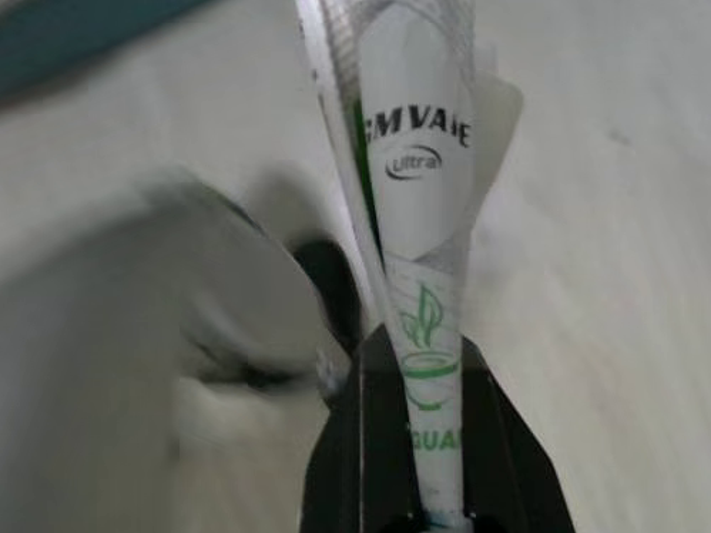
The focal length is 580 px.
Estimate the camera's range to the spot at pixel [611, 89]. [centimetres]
58.7 cm.
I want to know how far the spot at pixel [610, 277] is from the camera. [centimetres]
60.4 cm.
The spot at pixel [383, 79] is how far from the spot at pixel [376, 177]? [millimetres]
11 mm.
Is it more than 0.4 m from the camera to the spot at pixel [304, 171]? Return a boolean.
True
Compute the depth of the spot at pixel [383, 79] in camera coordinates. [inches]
2.6 in.
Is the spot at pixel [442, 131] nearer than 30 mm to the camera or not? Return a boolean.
False
